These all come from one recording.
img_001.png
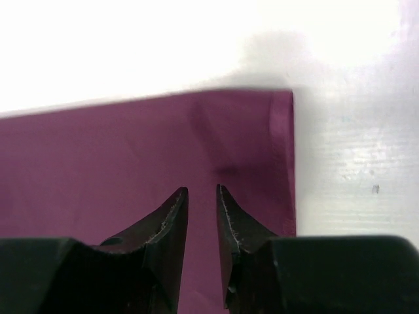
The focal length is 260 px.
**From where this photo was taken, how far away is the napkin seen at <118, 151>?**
About 191 millimeters.

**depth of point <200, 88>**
Close to 154 millimeters.

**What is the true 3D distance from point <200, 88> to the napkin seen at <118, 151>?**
The distance is about 81 millimeters.

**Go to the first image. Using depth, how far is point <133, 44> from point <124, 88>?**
That's roughly 28 millimeters.

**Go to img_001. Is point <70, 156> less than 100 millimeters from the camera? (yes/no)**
No.

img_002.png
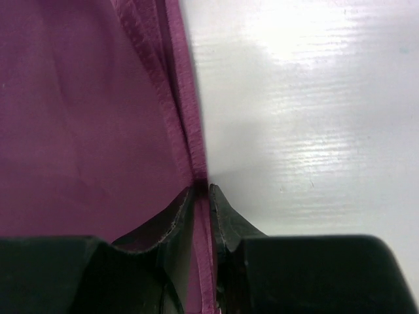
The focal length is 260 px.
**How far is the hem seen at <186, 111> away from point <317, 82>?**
It comes to 69 millimeters.

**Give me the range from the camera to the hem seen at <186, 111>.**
I'd say 140 millimeters.

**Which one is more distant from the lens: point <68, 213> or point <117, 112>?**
Point <68, 213>, by depth.

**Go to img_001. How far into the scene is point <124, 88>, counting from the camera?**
Approximately 169 millimeters.

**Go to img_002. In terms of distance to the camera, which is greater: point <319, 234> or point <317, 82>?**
Point <319, 234>, by depth.

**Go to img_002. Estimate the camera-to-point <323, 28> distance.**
The camera is 122 millimeters from point <323, 28>.

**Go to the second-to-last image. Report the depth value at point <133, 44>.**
Somewhere near 156 millimeters.

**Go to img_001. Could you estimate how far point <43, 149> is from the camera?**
That's 214 millimeters.

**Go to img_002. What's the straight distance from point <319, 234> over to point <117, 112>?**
I'd say 140 millimeters.

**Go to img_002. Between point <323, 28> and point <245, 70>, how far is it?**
Roughly 41 millimeters in a straight line.

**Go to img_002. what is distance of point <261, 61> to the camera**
129 millimeters, roughly.

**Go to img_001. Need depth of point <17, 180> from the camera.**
Close to 232 millimeters.

